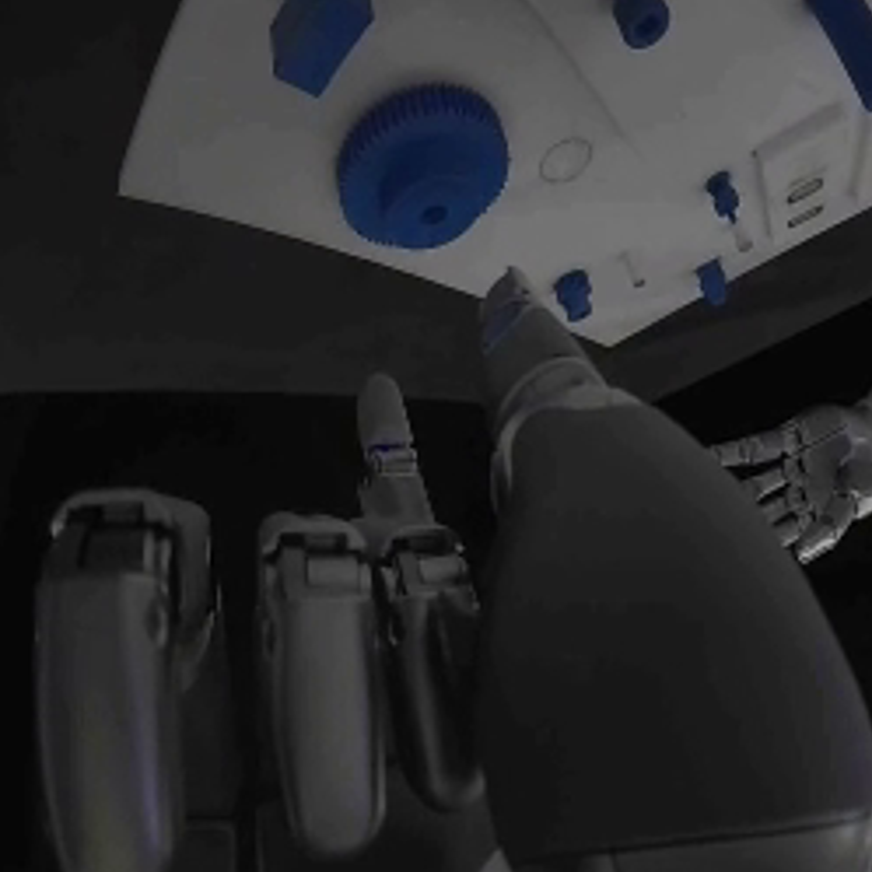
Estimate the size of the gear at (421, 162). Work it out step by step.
Physical size ≈ 5.0 cm
Opposite edges: (421, 85), (421, 250)
Size in the image = 250 - 85 = 165 px
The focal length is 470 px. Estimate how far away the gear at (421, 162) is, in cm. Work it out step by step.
Depth = focal length × physical size / size in the image = 470 × 5.0 / 165 = 14.2 cm
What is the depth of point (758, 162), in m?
0.204
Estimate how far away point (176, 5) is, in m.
0.081
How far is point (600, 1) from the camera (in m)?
0.103
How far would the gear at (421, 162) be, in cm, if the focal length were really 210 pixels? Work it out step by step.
Depth = focal length × physical size / size in the image = 210 × 5.0 / 165 = 6.4 cm
